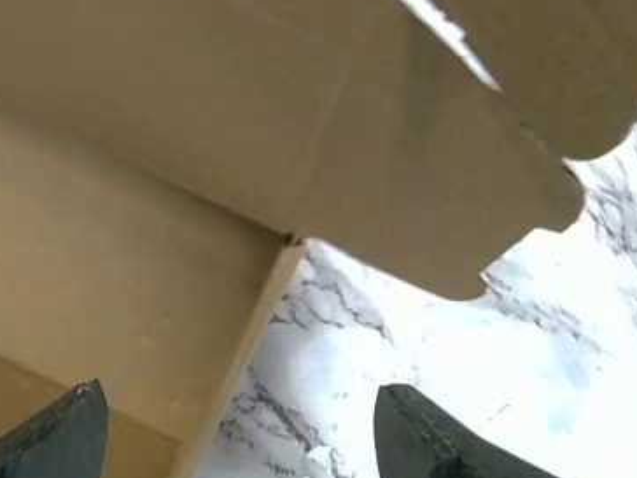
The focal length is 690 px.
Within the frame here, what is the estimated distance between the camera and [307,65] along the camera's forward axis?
0.132m

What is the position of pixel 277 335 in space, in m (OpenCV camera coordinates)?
(-0.016, 0.036, 0.258)

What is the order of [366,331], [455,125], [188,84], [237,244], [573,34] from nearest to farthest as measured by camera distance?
[573,34]
[455,125]
[188,84]
[237,244]
[366,331]

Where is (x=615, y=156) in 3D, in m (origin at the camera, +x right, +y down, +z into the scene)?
(0.119, -0.032, 0.289)

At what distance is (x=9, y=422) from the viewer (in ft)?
0.683

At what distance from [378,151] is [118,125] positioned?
0.074 meters

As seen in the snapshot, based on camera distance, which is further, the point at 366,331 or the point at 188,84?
the point at 366,331

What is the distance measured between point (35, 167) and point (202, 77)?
4.45 inches

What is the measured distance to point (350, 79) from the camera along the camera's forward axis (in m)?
0.129

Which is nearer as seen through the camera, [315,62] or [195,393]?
[315,62]

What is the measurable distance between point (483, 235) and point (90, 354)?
0.155 m

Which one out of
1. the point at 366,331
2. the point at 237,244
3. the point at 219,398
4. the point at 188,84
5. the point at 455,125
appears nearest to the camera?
the point at 455,125

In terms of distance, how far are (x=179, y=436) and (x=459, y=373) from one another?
10.8cm

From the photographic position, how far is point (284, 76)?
0.449 ft

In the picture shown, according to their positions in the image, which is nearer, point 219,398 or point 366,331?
point 219,398

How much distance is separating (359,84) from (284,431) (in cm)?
15.8

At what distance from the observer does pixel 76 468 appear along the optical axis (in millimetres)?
118

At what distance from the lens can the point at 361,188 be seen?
0.153m

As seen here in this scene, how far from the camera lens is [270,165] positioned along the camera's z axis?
0.162 m

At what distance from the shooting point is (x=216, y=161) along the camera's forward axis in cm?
17.1

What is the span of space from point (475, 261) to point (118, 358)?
142 mm

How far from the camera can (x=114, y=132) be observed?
7.11 inches

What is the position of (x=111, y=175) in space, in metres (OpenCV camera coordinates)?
(-0.071, -0.021, 0.235)
